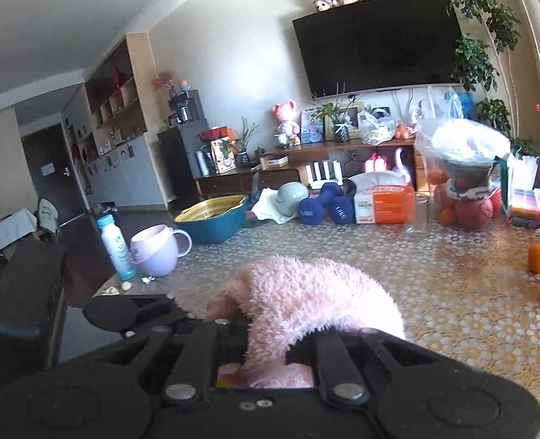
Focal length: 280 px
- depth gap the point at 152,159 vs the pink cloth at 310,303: 2.91 m
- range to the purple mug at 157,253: 0.54 m
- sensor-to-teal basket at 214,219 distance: 0.63 m
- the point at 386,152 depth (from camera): 1.70 m
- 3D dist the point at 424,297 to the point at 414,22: 1.82 m
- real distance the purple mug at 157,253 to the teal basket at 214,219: 0.15 m
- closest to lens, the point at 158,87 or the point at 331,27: the point at 331,27
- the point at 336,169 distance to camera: 2.01 m
